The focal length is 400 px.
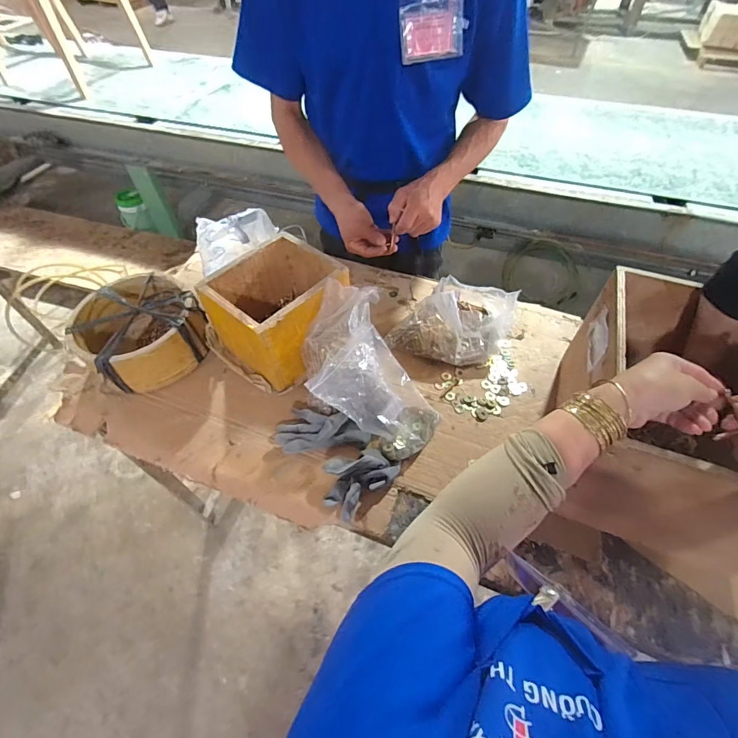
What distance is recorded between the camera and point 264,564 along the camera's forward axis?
1366mm

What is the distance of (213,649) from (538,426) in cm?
132.7

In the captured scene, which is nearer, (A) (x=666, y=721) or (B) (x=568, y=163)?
(A) (x=666, y=721)

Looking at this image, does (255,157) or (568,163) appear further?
(255,157)

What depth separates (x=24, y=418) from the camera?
178.5cm

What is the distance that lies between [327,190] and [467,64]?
1.094ft

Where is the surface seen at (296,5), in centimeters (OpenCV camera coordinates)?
(-12.2, -61.3, 65.7)

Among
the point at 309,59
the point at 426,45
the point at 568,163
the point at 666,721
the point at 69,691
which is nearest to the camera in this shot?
the point at 666,721

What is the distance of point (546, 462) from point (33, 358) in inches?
87.85

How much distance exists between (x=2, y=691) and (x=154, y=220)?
6.933 feet

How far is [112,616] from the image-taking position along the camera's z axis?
1.33 metres

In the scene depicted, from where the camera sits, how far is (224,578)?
1.34 metres

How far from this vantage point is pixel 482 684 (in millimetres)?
202

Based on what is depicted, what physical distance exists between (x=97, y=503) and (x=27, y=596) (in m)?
0.31

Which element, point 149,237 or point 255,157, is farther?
point 149,237

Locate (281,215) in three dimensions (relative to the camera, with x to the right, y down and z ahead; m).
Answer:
(-0.586, -1.034, 2.666)

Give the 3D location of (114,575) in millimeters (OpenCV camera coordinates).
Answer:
(-851, 692, 1370)

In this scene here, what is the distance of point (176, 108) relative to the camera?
1.97m

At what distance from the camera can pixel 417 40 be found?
0.63m

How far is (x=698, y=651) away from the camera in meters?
0.54

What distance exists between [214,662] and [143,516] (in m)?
0.56

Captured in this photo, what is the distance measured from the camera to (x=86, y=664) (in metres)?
1.29

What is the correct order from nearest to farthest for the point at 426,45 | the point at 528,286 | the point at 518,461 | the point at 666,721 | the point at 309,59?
the point at 666,721 < the point at 518,461 < the point at 426,45 < the point at 309,59 < the point at 528,286
